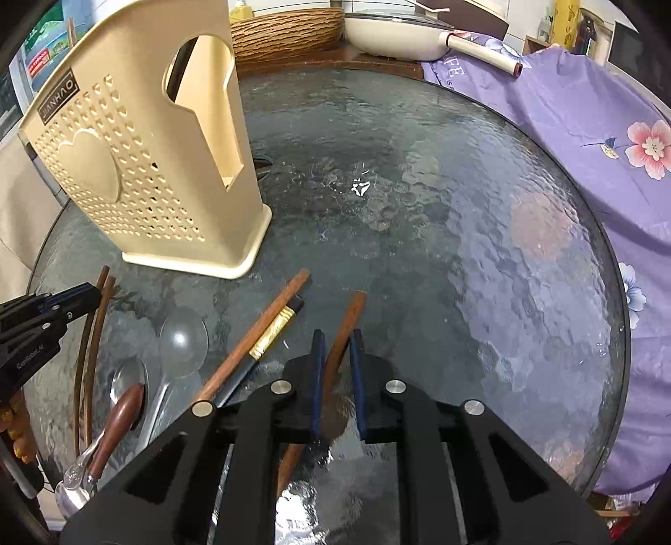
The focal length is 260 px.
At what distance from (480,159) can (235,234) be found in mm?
249

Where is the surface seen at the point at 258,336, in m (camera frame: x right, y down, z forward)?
(-0.040, 0.035, 0.129)

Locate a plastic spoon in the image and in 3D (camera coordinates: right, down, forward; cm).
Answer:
[182,340], at (-9.5, 4.3, 13.5)

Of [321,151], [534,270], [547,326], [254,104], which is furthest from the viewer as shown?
[254,104]

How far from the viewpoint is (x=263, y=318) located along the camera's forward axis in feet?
0.44

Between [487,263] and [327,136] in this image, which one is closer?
[487,263]

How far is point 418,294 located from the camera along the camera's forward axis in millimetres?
147

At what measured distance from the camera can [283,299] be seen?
0.458 feet

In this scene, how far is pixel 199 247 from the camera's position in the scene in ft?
0.44

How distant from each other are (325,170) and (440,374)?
180 millimetres

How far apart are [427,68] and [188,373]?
0.69 meters

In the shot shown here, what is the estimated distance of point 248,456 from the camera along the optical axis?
0.05 metres

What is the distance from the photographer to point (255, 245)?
16.2cm

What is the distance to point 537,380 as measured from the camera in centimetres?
11.2

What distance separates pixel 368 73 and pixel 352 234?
0.42 m

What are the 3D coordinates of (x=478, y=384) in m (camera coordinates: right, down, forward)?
(0.079, 0.063, 0.117)

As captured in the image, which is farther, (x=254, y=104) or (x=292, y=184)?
(x=254, y=104)

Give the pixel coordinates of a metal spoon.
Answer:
(125,385)

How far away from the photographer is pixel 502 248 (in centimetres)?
16.3

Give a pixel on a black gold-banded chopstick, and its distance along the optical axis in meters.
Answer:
[260, 340], 0.127 meters
